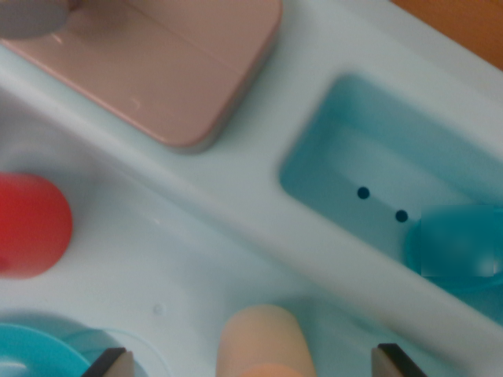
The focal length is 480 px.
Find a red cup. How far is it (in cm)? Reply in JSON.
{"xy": [35, 215], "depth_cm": 16.4}
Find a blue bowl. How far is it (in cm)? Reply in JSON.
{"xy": [30, 353], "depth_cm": 17.8}
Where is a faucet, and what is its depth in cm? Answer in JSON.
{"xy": [25, 19], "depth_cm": 9.1}
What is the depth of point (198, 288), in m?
0.188
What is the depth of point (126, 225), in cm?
18.9
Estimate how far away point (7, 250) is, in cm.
15.1
